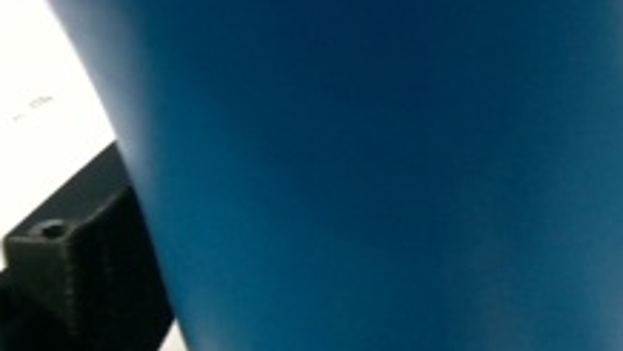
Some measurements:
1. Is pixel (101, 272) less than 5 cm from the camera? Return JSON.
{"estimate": false}
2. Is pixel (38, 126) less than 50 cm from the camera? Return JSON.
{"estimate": true}
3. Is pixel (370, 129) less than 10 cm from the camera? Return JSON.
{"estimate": true}
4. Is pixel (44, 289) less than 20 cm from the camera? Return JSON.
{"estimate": true}
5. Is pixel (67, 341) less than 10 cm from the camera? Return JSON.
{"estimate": true}
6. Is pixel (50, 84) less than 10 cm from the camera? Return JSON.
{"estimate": false}
